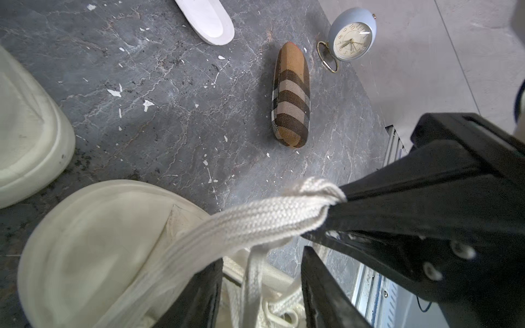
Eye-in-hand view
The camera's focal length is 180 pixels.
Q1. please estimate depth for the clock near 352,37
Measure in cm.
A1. 36.0 cm

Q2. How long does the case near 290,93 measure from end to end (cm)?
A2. 15.3 cm

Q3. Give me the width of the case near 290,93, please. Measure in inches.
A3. 2.2 in

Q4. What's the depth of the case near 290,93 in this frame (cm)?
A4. 24.2 cm

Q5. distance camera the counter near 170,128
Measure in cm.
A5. 17.7 cm

